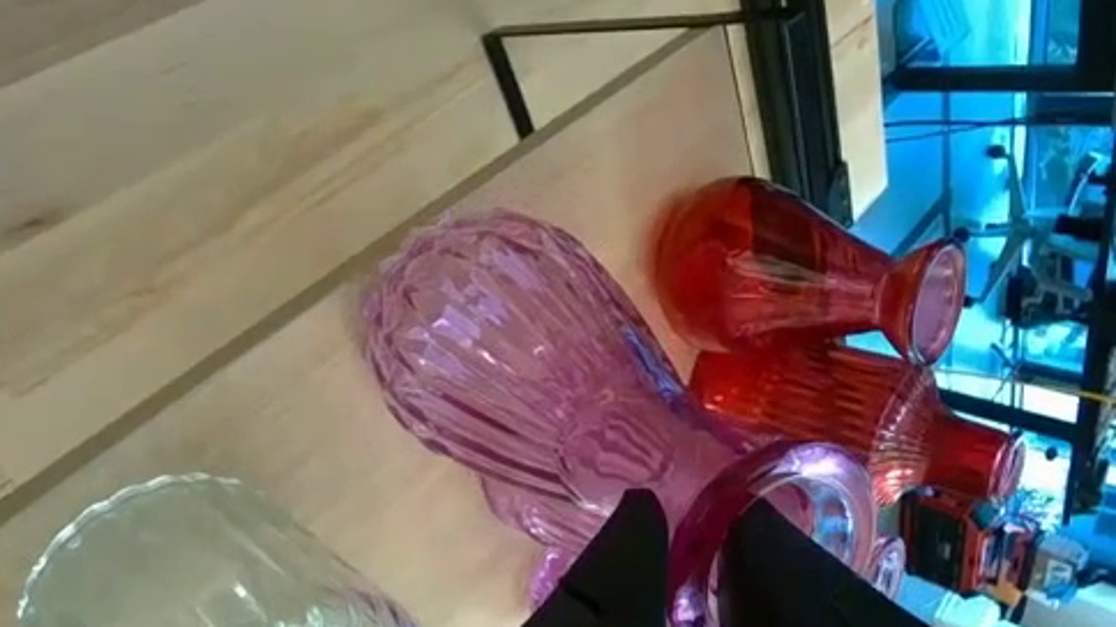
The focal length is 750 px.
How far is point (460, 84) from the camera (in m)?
0.370
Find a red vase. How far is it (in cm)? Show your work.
Position in the image: (766, 275)
Edge pixels: (656, 259), (962, 278)
Span in pixels = √((962 − 656)² + (278 − 259)²) = 307 px
Actual span ≈ 10.6 cm
Distance = focal length × actual span ÷ span in pixels = 750 × 10.6 ÷ 307 = 25.9 cm
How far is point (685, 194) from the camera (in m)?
0.292
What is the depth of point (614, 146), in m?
0.257
